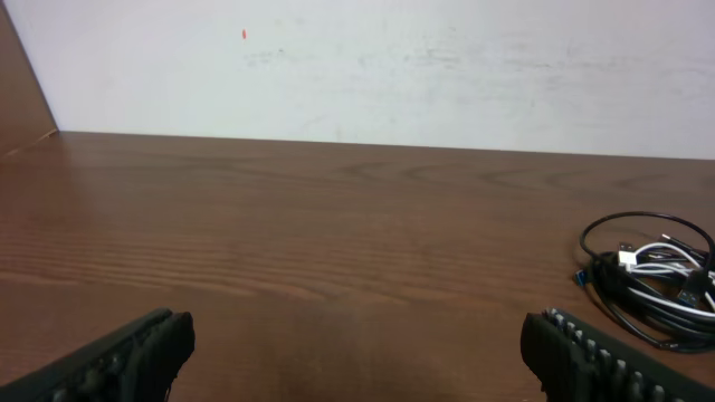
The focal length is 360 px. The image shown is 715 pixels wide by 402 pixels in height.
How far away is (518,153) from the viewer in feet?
1.980

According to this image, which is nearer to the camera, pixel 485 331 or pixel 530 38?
pixel 485 331

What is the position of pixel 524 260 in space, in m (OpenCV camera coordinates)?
(0.169, 0.061, 0.371)

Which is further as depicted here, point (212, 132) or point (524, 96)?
point (212, 132)

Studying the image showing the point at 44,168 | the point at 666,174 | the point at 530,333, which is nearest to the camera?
the point at 530,333

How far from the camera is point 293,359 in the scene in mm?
269

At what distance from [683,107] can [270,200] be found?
0.643 m

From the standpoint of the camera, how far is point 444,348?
0.921 feet

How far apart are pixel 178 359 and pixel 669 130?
2.462ft

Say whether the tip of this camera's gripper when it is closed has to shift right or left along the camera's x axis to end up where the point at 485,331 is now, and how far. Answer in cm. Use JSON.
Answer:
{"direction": "right", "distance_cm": 10.4}

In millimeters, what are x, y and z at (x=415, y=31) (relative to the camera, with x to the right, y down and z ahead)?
(80, -246, 525)

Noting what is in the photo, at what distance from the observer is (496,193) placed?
485 mm

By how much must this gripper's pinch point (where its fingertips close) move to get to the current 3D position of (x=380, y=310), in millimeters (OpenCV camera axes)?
(18, 60, 216)

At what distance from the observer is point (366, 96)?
22.76 inches

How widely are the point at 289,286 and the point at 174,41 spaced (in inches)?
17.48

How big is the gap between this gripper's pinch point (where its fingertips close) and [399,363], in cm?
19.7

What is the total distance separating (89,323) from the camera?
0.289 m

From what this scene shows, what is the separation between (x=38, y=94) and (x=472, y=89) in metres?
0.704

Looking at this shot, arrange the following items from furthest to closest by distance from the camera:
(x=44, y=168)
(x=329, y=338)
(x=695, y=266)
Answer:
(x=44, y=168) → (x=695, y=266) → (x=329, y=338)

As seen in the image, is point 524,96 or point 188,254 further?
point 524,96

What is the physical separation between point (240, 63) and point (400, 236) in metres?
0.376

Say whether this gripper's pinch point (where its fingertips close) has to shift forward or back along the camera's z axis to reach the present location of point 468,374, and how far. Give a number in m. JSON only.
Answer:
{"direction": "forward", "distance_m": 0.168}

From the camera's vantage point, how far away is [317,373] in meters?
0.260

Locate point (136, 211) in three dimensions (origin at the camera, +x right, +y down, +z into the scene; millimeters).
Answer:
(-263, 12, 426)

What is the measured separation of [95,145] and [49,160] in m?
0.065

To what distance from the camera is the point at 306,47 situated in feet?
1.783

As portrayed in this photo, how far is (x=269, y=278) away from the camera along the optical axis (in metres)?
0.340
